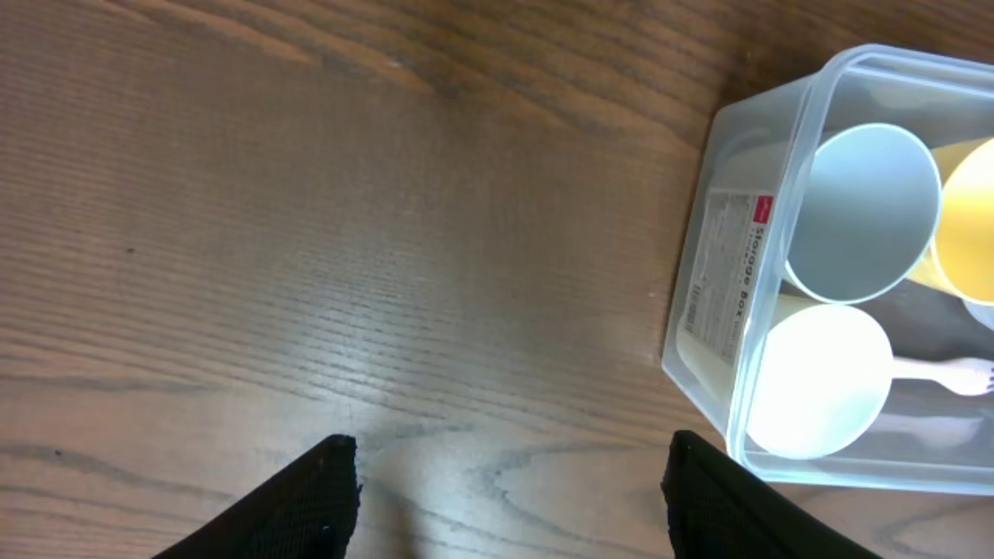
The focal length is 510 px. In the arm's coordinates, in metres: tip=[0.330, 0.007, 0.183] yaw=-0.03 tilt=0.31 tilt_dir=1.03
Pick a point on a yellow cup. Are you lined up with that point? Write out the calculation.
Yellow cup: pixel (954, 270)
Where the gripper would land: (445, 276)
Error right in the picture ≈ 0.228 m
Error up in the picture ≈ 0.015 m
Picture right, in the arm's axes = (cos(yaw), sin(yaw)) = (cos(-0.03), sin(-0.03)) = (1.000, -0.030)
Picture up, in the arm's axes = (-sin(yaw), cos(yaw)) = (0.030, 1.000)
Move = error right * picture right + error up * picture up = 0.228 * (1.000, -0.030) + 0.015 * (0.030, 1.000) = (0.228, 0.008) m
New position = tip + move = (0.330, 0.007) + (0.228, 0.008) = (0.558, 0.015) m
Distance to move = sqrt(0.228^2 + 0.008^2) = 0.228 m
Lined up (within 0.02 m)? 0.228 >= 0.02, so no
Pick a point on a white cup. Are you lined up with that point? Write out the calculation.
White cup: pixel (872, 204)
Where the gripper would land: (445, 276)
Error right in the picture ≈ 0.197 m
Error up in the picture ≈ 0.044 m
Picture right, in the arm's axes = (cos(yaw), sin(yaw)) = (cos(-0.03), sin(-0.03)) = (1.000, -0.030)
Picture up, in the arm's axes = (-sin(yaw), cos(yaw)) = (0.030, 1.000)
Move = error right * picture right + error up * picture up = 0.197 * (1.000, -0.030) + 0.044 * (0.030, 1.000) = (0.198, 0.038) m
New position = tip + move = (0.330, 0.007) + (0.198, 0.038) = (0.528, 0.045) m
Distance to move = sqrt(0.198^2 + 0.038^2) = 0.202 m
Lined up (within 0.02 m)? 0.202 >= 0.02, so no
